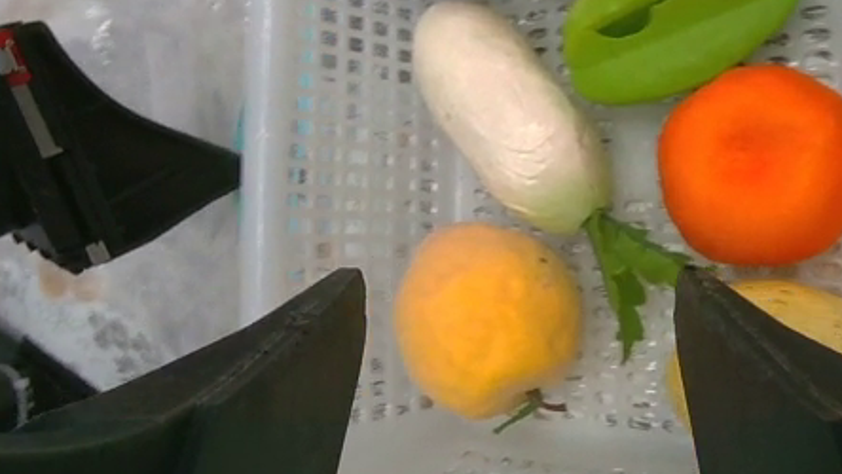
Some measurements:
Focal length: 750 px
Suppose the orange ball is slid to the left in the camera's view while the gripper stays still. Relative to the gripper, is the orange ball moving toward it or away from it?
toward it
Hooking the orange ball and towing it leftward across the picture would take it which way, away from the centre or toward the centre?
toward the centre
